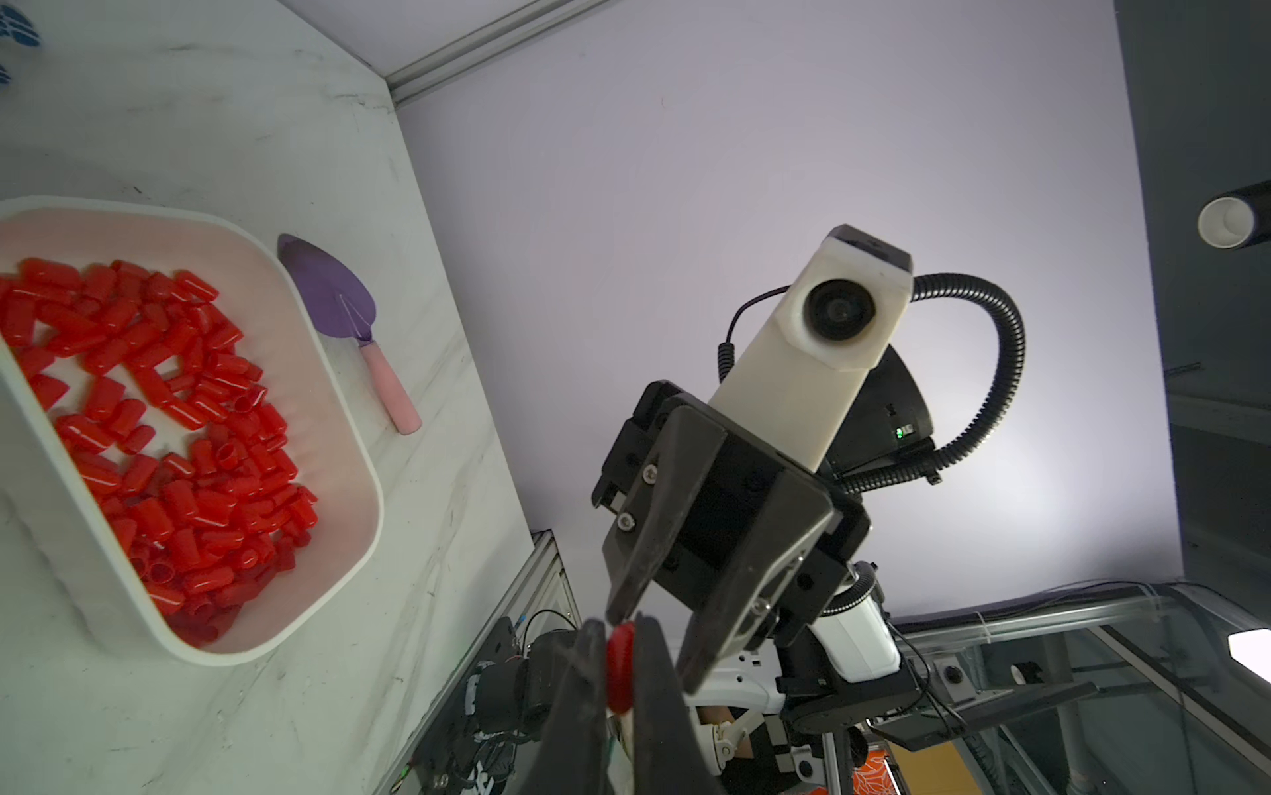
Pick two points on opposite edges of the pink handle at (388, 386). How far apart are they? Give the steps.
Real size ≈ 10.0 cm
Edge pixels: (365, 345), (414, 432)
Apparent size = sqrt((414 - 365)^2 + (432 - 345)^2) = 100 px
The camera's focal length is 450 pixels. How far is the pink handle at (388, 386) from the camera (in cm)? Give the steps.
Depth = focal length * real size / apparent size = 450 * 10.0 / 100 = 45.0 cm
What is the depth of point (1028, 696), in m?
0.560
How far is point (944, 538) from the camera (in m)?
0.700
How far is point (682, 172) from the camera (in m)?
0.670
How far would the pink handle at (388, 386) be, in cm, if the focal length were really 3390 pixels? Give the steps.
Depth = focal length * real size / apparent size = 3390 * 10.0 / 100 = 339.0 cm
